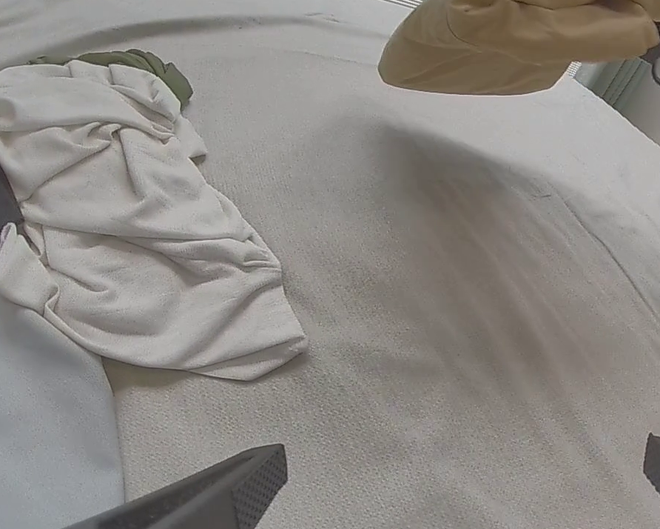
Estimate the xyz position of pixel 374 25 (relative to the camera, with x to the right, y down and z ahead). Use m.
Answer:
(0.066, -0.494, 0.720)

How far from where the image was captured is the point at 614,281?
0.31 m

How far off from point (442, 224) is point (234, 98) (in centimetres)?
24.0

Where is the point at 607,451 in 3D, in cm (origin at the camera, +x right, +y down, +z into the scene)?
(16.7, 12.4, 18.5)

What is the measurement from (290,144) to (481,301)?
0.21 meters

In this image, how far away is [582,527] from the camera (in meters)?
0.15

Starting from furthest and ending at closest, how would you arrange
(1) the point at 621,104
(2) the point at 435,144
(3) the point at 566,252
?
(1) the point at 621,104
(2) the point at 435,144
(3) the point at 566,252

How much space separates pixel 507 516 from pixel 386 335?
0.399 feet

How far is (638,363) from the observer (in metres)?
0.24

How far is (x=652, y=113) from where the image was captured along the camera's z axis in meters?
1.38

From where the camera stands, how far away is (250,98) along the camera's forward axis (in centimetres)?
37.9

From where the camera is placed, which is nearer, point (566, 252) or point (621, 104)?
point (566, 252)

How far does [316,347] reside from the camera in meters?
0.21

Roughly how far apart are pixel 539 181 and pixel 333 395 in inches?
14.19

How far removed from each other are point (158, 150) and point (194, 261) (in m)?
0.08

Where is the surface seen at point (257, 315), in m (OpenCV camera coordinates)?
(-0.040, 0.027, 0.212)

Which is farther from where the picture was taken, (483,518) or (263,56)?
(263,56)

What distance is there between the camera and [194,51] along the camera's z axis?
0.43 meters

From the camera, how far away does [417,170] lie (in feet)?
1.18

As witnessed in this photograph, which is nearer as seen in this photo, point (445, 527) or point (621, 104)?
point (445, 527)

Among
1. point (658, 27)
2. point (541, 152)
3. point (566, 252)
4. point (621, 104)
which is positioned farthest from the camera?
point (621, 104)

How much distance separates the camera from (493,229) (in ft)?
1.06

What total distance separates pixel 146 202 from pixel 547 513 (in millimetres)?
273
